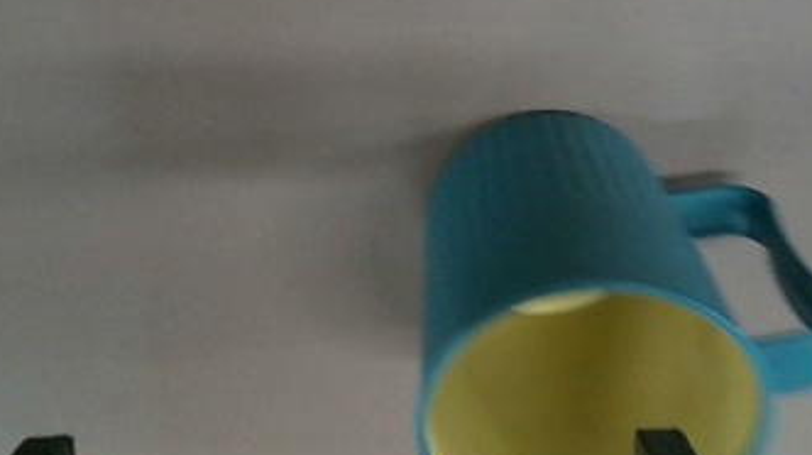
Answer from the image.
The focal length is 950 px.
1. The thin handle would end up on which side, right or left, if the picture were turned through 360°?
right
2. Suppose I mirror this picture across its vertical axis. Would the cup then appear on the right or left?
left
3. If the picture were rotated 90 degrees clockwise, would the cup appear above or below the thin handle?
above
